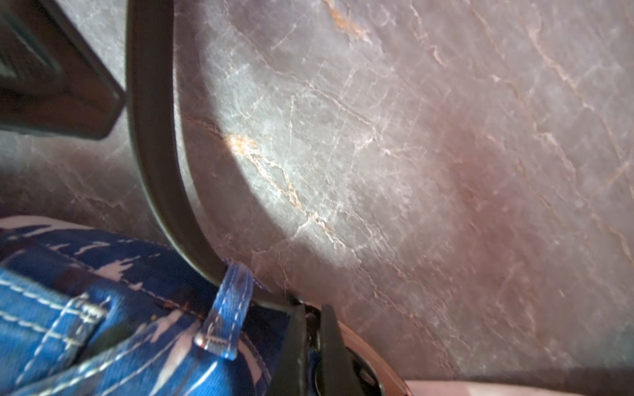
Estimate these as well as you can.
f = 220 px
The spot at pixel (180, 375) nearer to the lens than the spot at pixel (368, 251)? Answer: Yes.
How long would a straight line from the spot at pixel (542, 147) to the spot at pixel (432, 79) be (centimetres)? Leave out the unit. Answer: 8.8
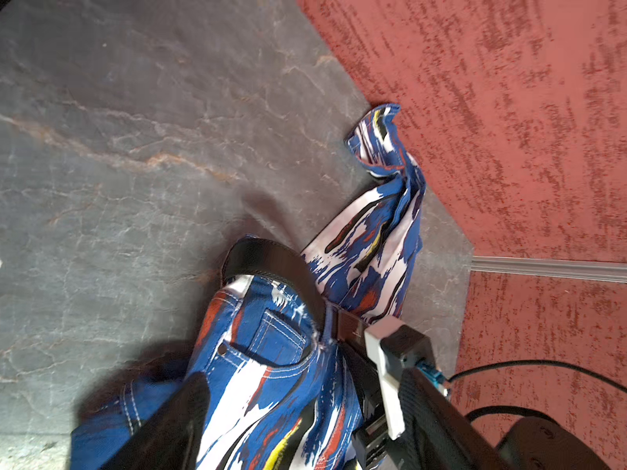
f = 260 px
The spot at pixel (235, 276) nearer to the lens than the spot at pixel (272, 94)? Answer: Yes.
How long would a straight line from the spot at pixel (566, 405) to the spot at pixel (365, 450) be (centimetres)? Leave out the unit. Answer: 64.3
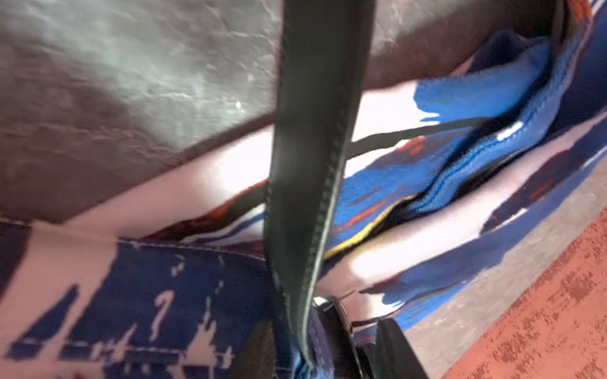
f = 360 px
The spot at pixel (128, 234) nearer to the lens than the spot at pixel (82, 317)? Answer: No.
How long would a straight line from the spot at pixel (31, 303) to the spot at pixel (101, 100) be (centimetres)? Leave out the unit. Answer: 4.7
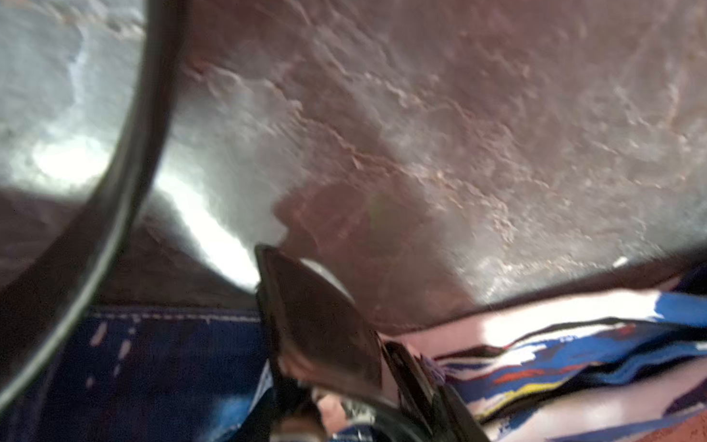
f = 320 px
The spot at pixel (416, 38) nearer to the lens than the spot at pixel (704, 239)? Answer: Yes.
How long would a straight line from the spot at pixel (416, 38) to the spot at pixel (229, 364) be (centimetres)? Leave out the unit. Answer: 10.0
